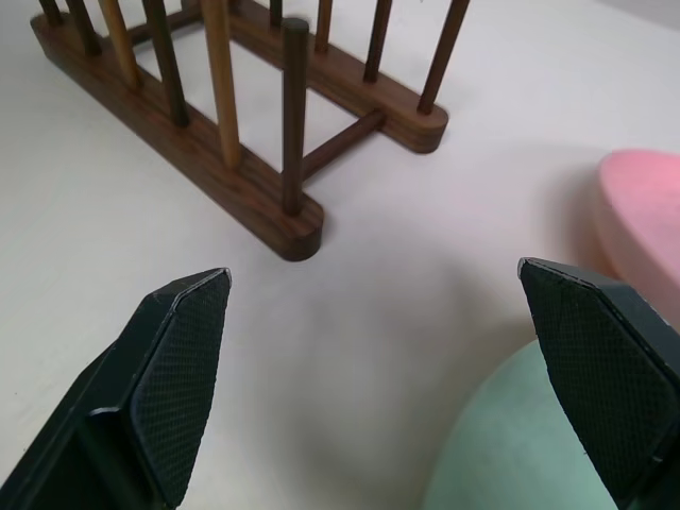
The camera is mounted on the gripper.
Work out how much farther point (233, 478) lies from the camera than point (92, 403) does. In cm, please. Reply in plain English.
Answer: Along the viewing axis, point (233, 478) lies beyond point (92, 403) by 7.3 centimeters.
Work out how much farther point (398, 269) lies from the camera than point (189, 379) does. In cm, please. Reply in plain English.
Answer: Along the viewing axis, point (398, 269) lies beyond point (189, 379) by 10.8 centimeters.
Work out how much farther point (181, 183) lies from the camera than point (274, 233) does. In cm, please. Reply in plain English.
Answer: Along the viewing axis, point (181, 183) lies beyond point (274, 233) by 2.8 centimeters.
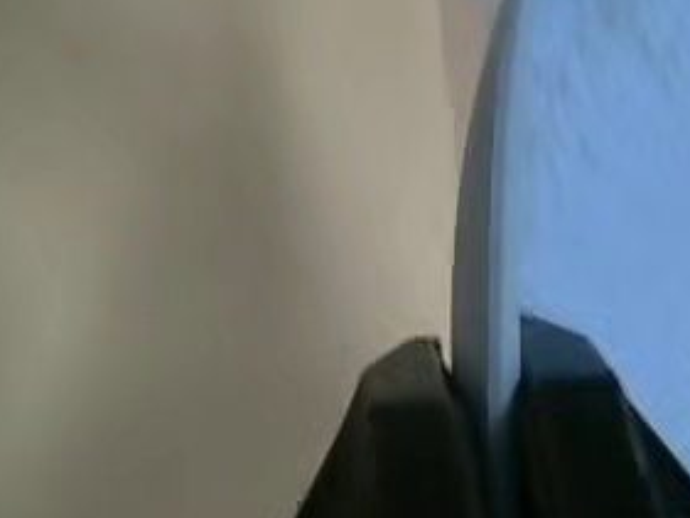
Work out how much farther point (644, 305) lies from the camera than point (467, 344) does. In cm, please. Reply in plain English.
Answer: Along the viewing axis, point (644, 305) lies beyond point (467, 344) by 3.7 centimeters.
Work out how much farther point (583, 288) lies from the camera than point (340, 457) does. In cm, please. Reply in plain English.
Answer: Along the viewing axis, point (583, 288) lies beyond point (340, 457) by 4.2 centimeters.
